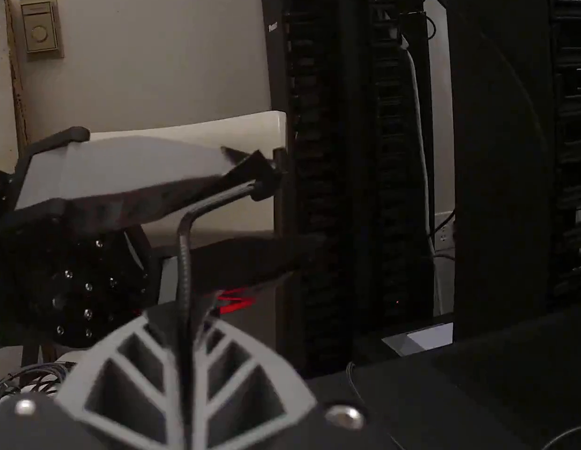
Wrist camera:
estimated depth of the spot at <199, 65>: 105.3cm.
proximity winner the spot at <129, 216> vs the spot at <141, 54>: The spot at <129, 216>.
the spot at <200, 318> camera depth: 10.7cm.
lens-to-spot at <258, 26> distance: 108.7cm.
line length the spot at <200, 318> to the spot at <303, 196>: 100.1cm.
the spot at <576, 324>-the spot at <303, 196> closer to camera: The spot at <576, 324>.
